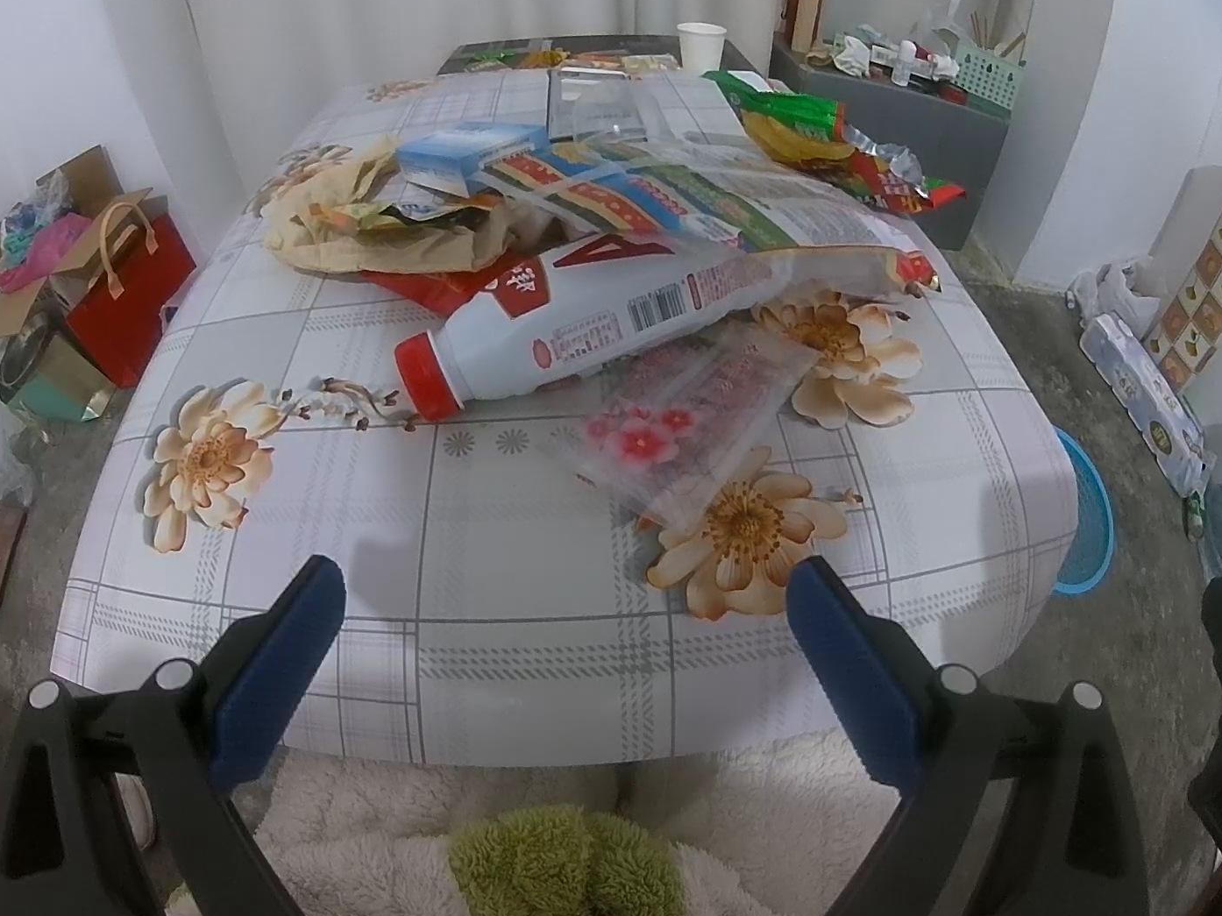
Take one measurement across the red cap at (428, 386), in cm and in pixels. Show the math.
Physical span ~ 3.7 cm
Opposite edges: (406, 338), (443, 419)
Span in pixels = sqrt((443 - 406)**2 + (419 - 338)**2) = 89 px
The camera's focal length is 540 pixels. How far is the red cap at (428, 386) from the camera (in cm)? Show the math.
Distance from the camera = focal length * physical span / span in pixels = 540 * 3.7 / 89 = 22.4 cm
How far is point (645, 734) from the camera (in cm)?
15.8
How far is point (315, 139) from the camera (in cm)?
50.0
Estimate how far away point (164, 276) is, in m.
1.07
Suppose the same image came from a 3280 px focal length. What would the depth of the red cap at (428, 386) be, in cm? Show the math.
Distance from the camera = focal length * physical span / span in pixels = 3280 * 3.7 / 89 = 136.4 cm
